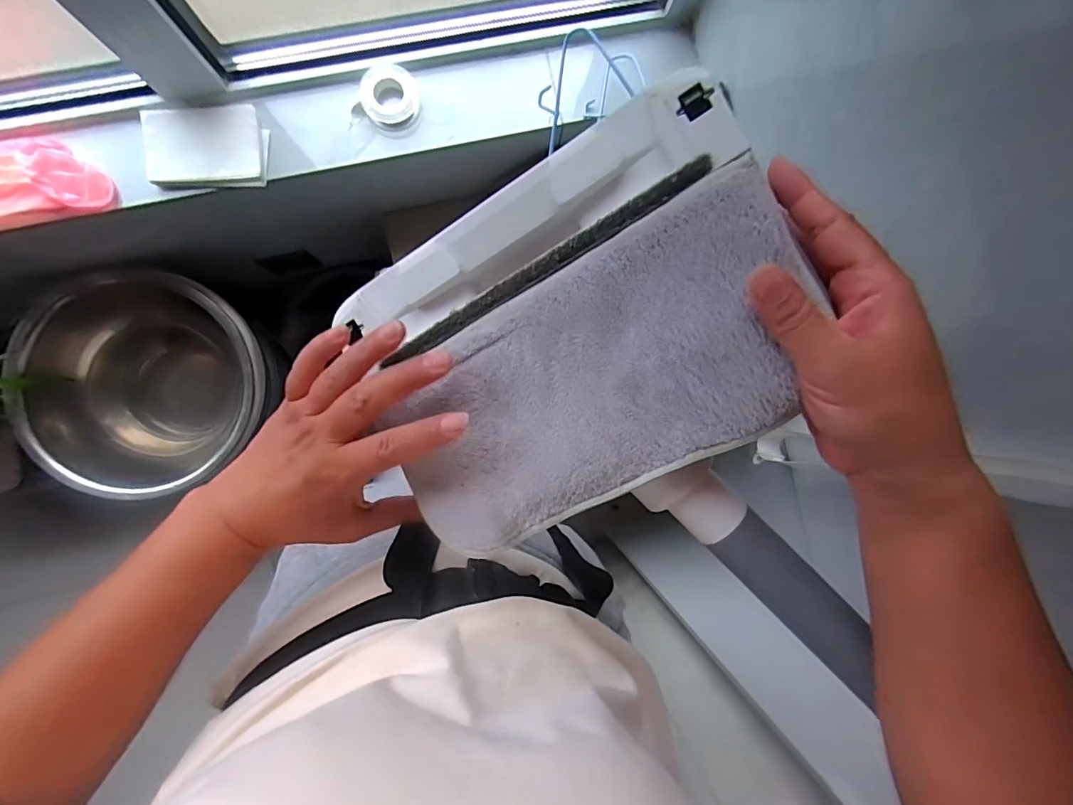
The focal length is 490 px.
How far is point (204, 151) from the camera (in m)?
0.594
